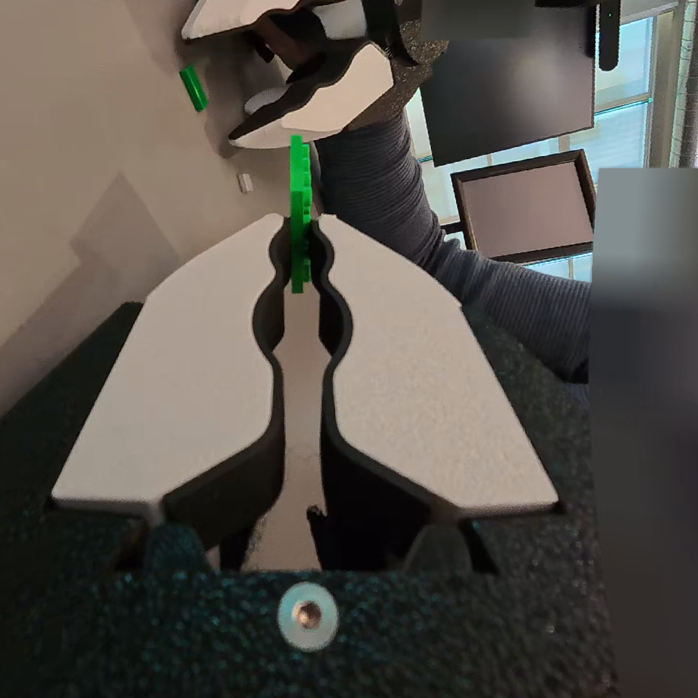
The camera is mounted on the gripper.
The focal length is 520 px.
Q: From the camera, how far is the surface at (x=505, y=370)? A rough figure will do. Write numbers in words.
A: Three inches
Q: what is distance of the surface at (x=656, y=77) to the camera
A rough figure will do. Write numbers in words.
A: One hundred sixty-three inches
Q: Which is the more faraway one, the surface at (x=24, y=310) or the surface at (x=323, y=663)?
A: The surface at (x=24, y=310)
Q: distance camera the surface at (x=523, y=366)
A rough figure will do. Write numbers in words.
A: Three inches
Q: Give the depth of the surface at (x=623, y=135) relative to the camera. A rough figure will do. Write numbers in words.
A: One hundred eighty-one inches
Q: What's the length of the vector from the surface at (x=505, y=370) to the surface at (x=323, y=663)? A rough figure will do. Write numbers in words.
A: Two inches
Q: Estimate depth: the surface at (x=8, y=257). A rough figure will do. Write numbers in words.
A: Three inches
